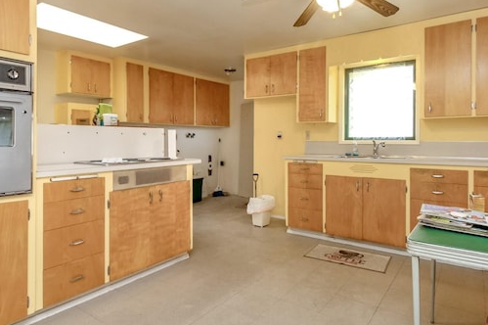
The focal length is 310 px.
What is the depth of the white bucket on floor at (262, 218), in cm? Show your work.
Edge pixels: (251, 218), (270, 218)
Real span ≈ 26.0 cm
Span in pixels = 270 - 251 = 19 px
Distance from the camera = focal length * real span / span in pixels = 310 * 26.0 / 19 = 424.2 cm
